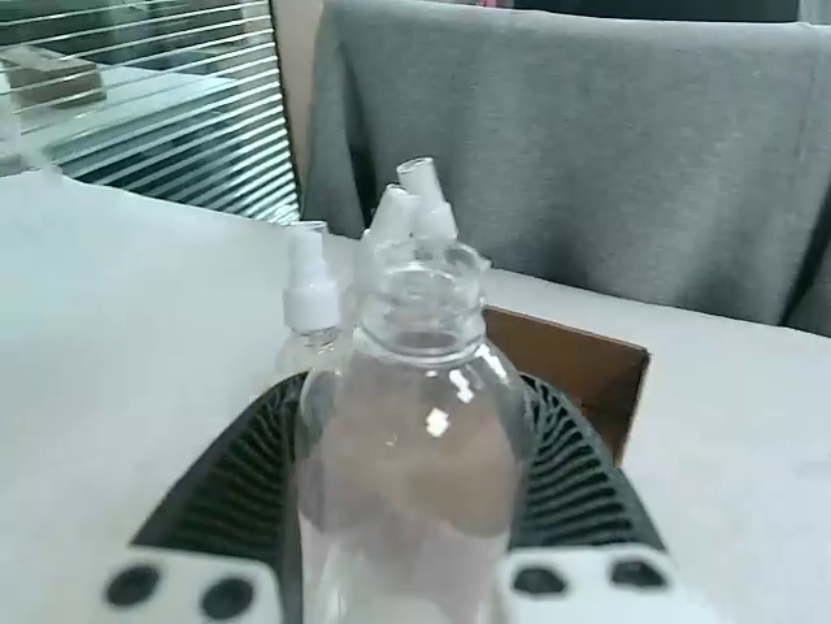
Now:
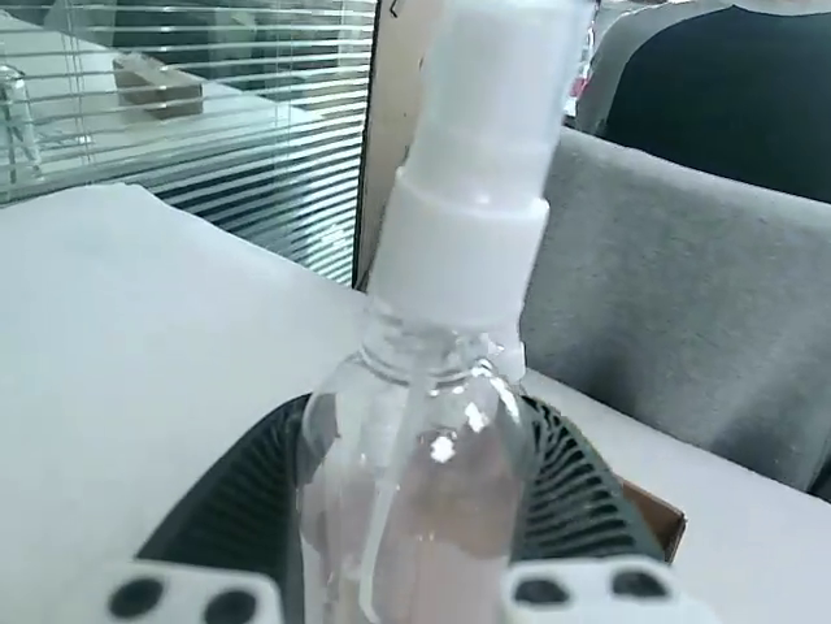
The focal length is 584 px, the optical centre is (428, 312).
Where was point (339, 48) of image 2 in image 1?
[243, 12]
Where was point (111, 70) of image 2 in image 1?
[1, 70]
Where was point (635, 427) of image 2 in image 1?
[598, 299]
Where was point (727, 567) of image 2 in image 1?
[703, 402]
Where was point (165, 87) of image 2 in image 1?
[66, 79]
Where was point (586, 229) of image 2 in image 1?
[504, 105]
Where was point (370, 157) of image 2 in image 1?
[297, 118]
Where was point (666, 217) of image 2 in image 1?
[580, 71]
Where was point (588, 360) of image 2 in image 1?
[537, 245]
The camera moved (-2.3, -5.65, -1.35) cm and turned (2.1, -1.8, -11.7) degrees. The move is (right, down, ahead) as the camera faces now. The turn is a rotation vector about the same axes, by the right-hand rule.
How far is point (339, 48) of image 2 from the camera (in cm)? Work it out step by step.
In image 1: (243, 12)
Lens distortion: small
Corrected for the turn = (243, 12) rotated by (-2.1, 1.8, 11.7) degrees = (327, 12)
Disparity in y = 12 - 48 = -36 px
Pixels from centre = 12 - 312 = -300 px
Depth = (focal length * move down - pixels from centre * move ahead) / disparity = (584 * (-5.65) - (-300) * (-1.35)) / (-36) = (-3299.6 - 405) / (-36) = -3704.6 / (-36) = 102.9 cm
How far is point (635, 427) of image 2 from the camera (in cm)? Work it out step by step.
In image 1: (598, 299)
Lens distortion: small
Corrected for the turn = (598, 299) rotated by (-2.1, 1.8, 11.7) degrees = (615, 357)
Disparity in y = 357 - 427 = -70 px
Pixels from centre = 357 - 312 = 45 px
Depth = (focal length * move down - pixels from centre * move ahead) / disparity = (584 * (-5.65) - 45 * (-1.35)) / (-70) = (-3299.6 - (-60.75)) / (-70) = -3238.85 / (-70) = 46.3 cm
